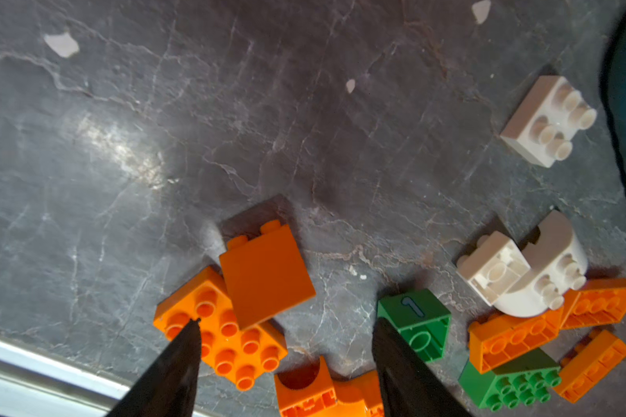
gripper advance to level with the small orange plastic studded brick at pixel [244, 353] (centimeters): 1.7
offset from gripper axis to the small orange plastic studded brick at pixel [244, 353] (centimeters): 2.1 left, then 4.0 down
